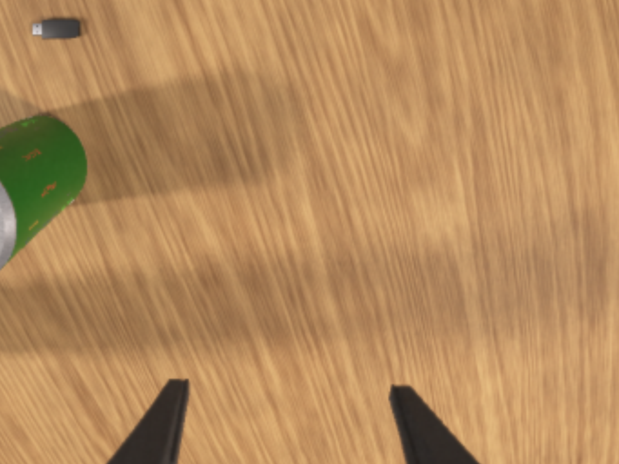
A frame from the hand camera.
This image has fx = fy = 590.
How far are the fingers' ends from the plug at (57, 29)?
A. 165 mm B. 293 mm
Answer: B
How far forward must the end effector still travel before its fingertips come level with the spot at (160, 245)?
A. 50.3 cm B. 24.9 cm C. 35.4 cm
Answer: B
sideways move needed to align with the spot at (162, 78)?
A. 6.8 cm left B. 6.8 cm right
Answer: A
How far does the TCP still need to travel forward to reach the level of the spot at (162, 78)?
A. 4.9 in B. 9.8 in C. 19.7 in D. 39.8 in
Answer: B
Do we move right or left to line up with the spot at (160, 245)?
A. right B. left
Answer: B
